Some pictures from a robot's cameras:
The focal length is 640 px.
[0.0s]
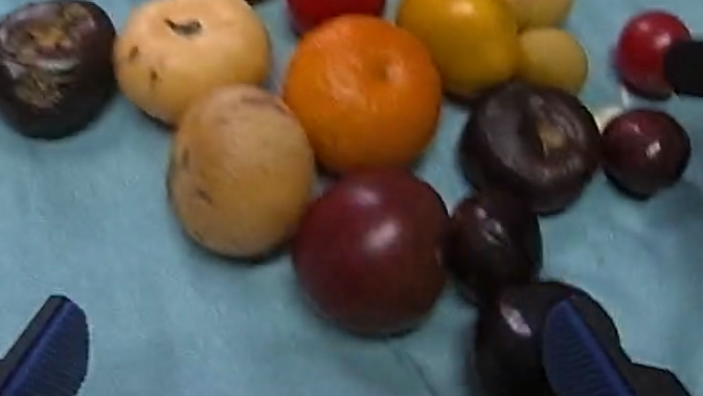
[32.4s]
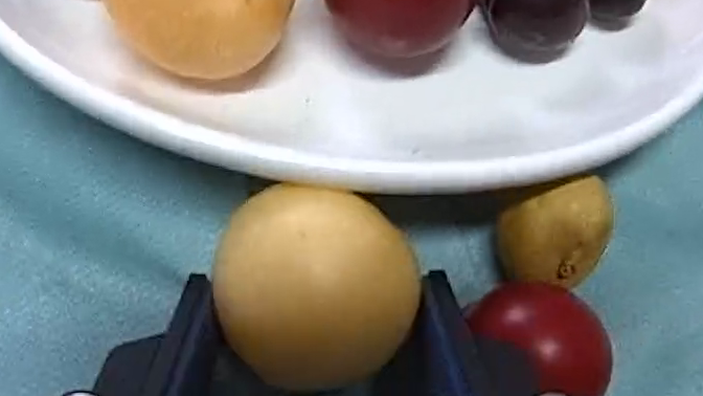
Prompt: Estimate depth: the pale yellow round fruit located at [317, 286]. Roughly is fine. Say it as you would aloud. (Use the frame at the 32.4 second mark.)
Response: Ten centimetres

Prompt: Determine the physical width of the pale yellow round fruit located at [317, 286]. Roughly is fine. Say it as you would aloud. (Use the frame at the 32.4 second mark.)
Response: Four centimetres

